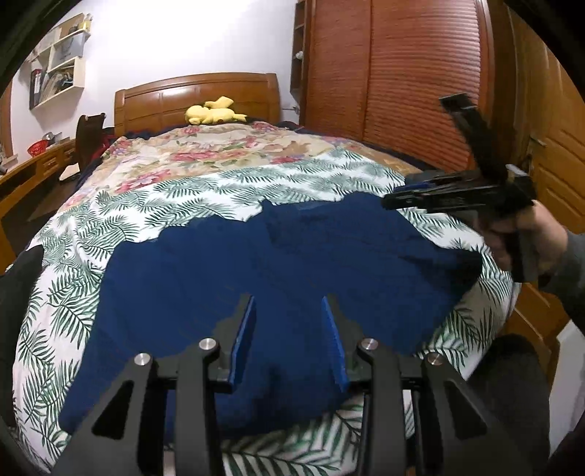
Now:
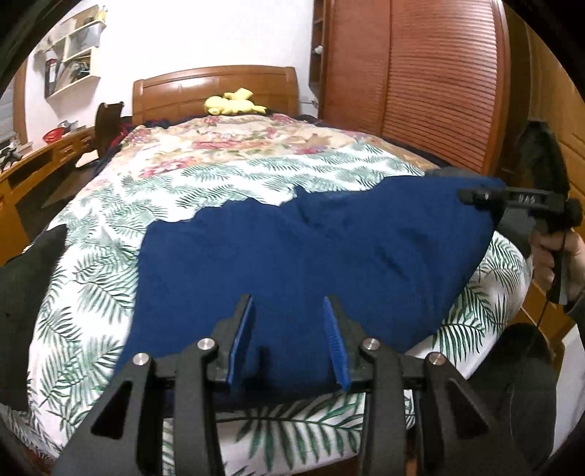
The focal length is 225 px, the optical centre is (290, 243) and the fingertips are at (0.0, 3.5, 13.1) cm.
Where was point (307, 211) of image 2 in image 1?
[274, 225]
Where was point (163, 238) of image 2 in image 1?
[129, 259]
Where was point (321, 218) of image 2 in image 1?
[290, 232]
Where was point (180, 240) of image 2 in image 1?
[145, 261]
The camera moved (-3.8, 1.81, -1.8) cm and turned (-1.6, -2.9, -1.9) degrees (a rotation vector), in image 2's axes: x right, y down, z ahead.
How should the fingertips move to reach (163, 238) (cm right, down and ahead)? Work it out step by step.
In image 1: (129, 259)
Lens distortion: too large to triangulate
Estimated depth ≈ 29.0 cm
Right of the camera ≈ -18.3 cm
Down from the camera ≈ -0.8 cm
From the fingertips = (right, down, depth) - fingertips = (-18.3, -0.8, 29.0) - (0.0, 3.5, 13.1) = (-18.3, -4.3, 15.9) cm
If I closed now, would that point be between the fingertips? no
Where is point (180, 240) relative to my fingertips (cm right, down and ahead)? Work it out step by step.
In image 1: (145, 261)
Lens distortion: too large to triangulate
Estimated depth ≈ 28.3 cm
Right of the camera ≈ -15.1 cm
Down from the camera ≈ -0.4 cm
From the fingertips = (right, down, depth) - fingertips = (-15.1, -0.4, 28.3) - (0.0, 3.5, 13.1) = (-15.1, -3.9, 15.2) cm
If I closed now, would that point be between the fingertips? no
